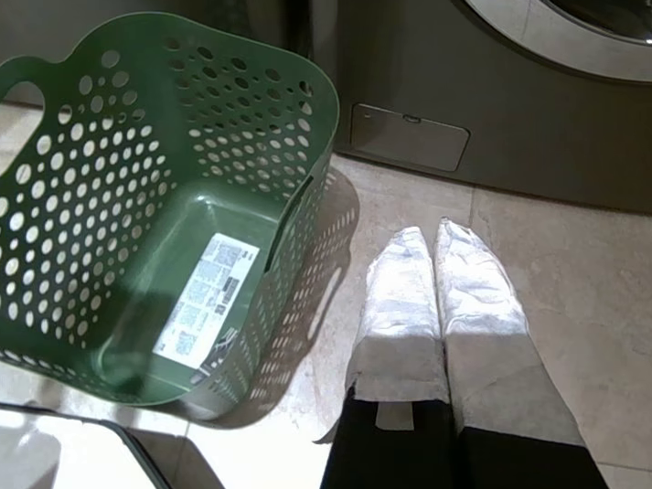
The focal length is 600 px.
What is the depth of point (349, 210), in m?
0.91
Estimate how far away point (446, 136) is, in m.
0.83
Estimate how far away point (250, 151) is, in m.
0.80
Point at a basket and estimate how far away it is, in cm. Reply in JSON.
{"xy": [109, 269], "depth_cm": 77.7}
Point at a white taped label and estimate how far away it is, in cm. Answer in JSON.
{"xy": [207, 299], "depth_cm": 83.8}
